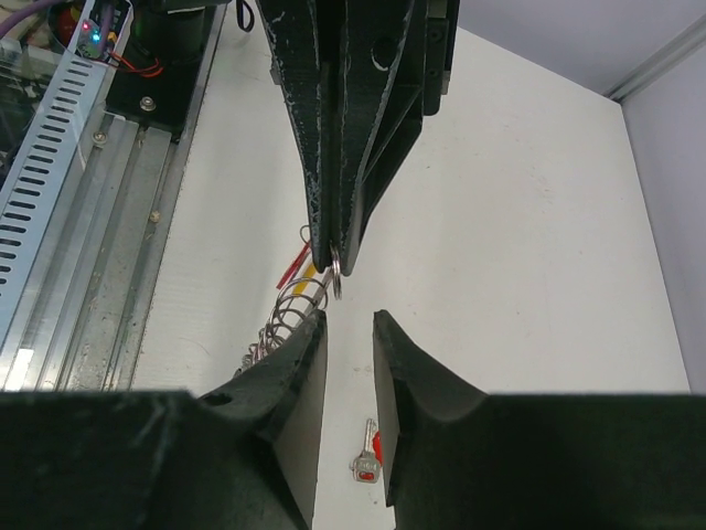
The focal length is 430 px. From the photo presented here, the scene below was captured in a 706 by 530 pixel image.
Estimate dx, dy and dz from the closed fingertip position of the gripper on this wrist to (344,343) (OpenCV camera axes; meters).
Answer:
(-0.008, 0.055, 0.262)

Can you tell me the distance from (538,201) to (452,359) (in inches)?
11.35

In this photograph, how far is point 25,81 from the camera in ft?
1.25

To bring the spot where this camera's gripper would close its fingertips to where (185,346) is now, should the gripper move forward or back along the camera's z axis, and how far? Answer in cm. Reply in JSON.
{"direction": "forward", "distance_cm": 20.4}

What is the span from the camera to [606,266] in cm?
61.5

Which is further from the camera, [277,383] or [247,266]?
[247,266]

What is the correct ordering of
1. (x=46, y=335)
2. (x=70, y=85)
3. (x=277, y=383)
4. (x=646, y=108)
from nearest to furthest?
(x=277, y=383)
(x=46, y=335)
(x=70, y=85)
(x=646, y=108)

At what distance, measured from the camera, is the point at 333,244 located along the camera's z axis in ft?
0.53

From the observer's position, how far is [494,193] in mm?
571

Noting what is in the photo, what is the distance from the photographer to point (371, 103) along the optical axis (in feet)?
0.45

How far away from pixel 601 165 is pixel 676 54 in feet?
0.82

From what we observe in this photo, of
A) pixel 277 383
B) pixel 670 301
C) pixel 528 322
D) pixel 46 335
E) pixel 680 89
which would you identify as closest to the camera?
pixel 277 383

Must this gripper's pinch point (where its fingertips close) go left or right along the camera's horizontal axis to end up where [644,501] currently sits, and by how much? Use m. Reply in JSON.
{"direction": "right", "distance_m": 0.022}

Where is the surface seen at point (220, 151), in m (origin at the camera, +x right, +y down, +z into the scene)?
(-0.134, -0.116, 0.427)

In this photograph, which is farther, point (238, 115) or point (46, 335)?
point (238, 115)

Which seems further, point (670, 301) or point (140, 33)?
point (670, 301)

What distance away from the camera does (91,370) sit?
1.059 ft

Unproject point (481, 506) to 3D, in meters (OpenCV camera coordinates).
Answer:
(0.012, 0.022, 0.039)

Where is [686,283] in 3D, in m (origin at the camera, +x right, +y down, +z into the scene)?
(0.509, 0.023, 0.651)

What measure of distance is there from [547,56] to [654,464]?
91.3 cm

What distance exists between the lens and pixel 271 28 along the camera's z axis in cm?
13.1

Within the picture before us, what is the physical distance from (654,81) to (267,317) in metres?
0.83

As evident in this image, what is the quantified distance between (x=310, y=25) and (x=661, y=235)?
0.77 m

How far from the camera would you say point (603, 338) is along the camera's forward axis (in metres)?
0.56

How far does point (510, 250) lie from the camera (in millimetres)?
545

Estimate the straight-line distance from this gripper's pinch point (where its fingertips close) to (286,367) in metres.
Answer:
0.06

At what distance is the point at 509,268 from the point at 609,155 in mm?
362
